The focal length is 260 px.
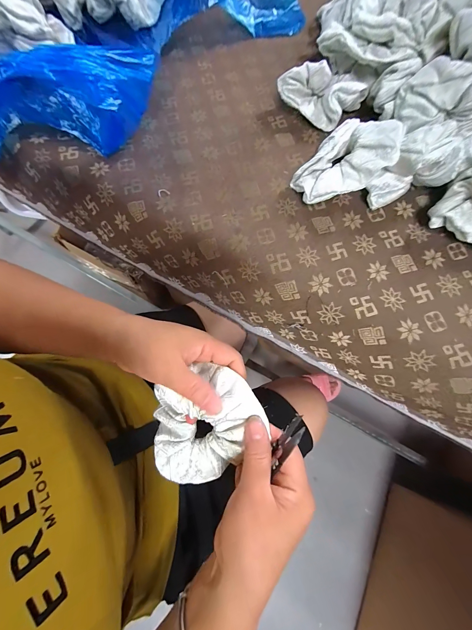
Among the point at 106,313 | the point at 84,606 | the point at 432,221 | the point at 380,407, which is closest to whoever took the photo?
the point at 84,606

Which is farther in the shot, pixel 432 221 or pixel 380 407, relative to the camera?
pixel 380 407

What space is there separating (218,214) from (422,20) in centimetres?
31.6

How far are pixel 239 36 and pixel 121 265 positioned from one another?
80.3cm

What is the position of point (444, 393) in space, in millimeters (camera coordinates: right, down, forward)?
(207, 78, 256)

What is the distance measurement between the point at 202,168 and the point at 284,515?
1.130 ft

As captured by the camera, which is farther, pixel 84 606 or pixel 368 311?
pixel 368 311

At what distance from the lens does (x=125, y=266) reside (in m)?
1.020

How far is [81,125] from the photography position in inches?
12.37

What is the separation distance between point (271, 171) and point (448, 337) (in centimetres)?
25.7

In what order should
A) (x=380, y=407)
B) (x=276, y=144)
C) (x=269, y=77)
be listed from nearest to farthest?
(x=276, y=144) → (x=269, y=77) → (x=380, y=407)

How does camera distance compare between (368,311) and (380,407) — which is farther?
(380,407)

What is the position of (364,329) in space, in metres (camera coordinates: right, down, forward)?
(0.126, 0.014, 0.252)

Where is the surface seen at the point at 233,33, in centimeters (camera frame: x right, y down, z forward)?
(-0.4, -43.6, 39.8)

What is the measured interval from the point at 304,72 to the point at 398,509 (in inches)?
42.66

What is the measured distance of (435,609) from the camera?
1.925ft

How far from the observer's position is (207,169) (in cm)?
30.5

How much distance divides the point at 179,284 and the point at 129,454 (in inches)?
8.27

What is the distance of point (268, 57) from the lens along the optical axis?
37.9 centimetres

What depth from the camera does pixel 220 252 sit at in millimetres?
272

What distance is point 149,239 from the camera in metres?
0.306

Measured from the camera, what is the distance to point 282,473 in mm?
197

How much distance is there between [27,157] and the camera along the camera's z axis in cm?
31.4
